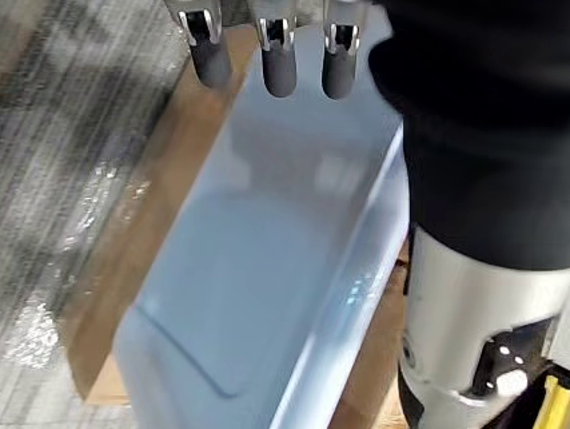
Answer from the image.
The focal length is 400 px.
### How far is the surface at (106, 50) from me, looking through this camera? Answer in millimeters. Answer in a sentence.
The camera is separated from the surface at (106, 50) by 513 millimeters.

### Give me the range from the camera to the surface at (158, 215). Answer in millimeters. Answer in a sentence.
The camera is separated from the surface at (158, 215) by 580 millimeters.

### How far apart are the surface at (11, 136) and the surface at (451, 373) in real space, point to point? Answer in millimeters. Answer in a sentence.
The segment joining the surface at (11, 136) and the surface at (451, 373) has a length of 550 millimeters.

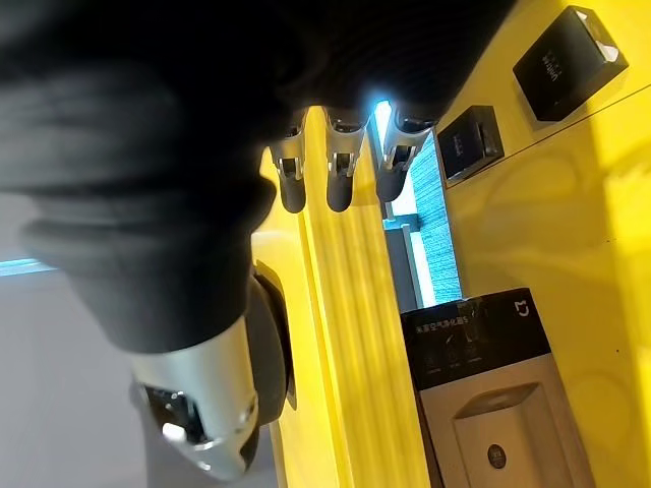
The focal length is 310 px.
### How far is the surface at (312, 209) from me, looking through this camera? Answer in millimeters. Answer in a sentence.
The camera is separated from the surface at (312, 209) by 200 millimeters.

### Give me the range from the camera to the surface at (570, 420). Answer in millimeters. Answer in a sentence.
The camera is separated from the surface at (570, 420) by 481 millimeters.

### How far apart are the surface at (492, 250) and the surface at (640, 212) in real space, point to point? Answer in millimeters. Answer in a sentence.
The segment joining the surface at (492, 250) and the surface at (640, 212) has a length of 215 millimeters.

